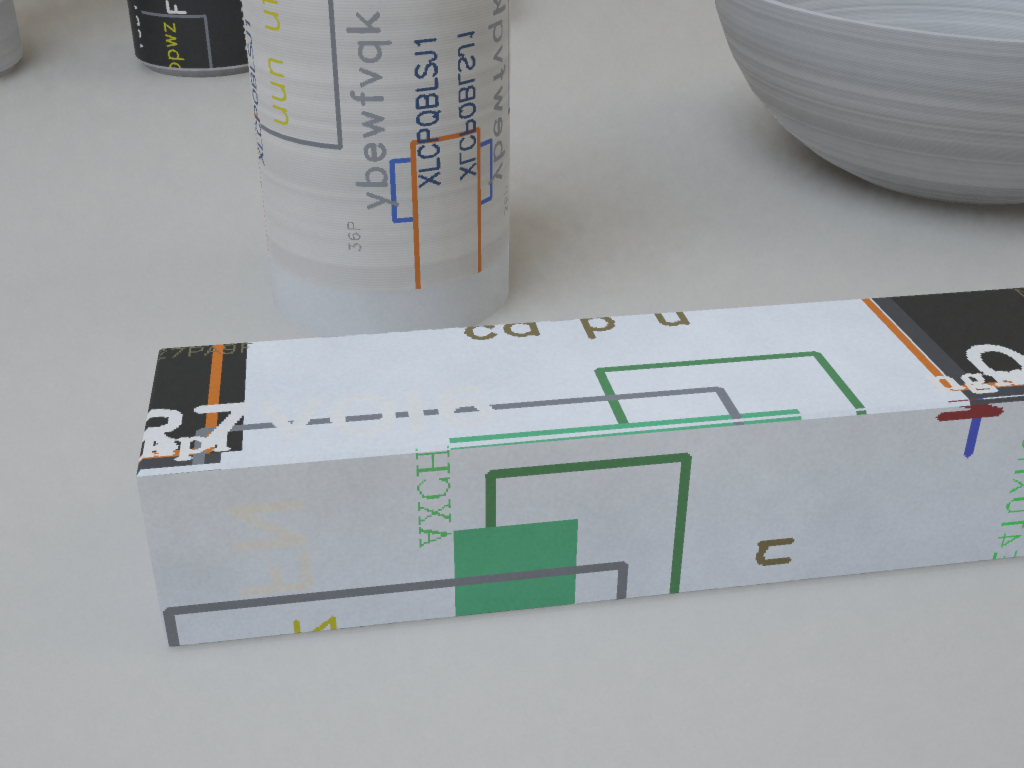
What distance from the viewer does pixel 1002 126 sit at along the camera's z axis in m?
0.346

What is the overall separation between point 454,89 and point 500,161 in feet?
0.095

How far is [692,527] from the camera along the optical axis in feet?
0.720

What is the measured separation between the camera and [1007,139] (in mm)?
350

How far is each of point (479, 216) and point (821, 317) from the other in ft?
0.330

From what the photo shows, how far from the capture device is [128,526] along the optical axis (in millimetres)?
245

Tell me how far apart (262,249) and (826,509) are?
20.6 cm

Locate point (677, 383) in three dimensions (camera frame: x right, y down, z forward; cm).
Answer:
(3.0, 0.0, 22.1)

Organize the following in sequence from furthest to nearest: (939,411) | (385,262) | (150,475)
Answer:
(385,262) > (939,411) > (150,475)

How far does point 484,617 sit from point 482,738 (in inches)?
1.16

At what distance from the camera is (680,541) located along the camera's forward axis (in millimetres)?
221

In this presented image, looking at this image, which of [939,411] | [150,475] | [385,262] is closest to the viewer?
[150,475]

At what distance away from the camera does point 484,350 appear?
0.231 m

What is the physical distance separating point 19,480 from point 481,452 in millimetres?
115

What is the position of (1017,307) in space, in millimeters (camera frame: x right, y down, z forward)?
(104, -16, 249)

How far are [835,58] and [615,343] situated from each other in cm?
16.8

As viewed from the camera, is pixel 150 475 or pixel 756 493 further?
pixel 756 493

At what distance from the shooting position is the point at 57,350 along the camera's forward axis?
0.310 m

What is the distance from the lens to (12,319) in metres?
0.325

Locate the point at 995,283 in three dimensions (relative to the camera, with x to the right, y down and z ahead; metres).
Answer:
(0.139, -0.029, 0.348)

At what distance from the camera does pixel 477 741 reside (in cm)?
19.5

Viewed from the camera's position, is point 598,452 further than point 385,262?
No

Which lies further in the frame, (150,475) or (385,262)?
(385,262)
